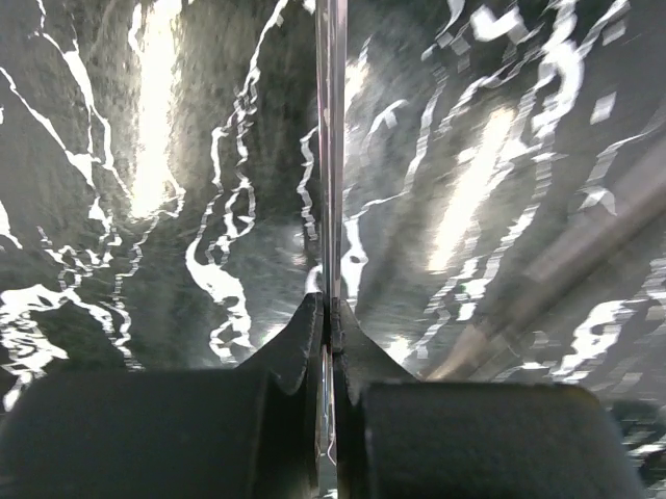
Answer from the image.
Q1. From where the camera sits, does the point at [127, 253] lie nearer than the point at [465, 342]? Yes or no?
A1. Yes.

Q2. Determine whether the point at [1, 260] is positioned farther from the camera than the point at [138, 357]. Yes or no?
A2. No.

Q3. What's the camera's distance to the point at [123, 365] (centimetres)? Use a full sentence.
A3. The point at [123, 365] lies at roughly 20.1 cm from the camera.

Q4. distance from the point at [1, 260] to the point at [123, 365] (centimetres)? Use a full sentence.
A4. The point at [1, 260] and the point at [123, 365] are 7.2 cm apart.

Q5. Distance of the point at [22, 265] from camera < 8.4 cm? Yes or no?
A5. No.

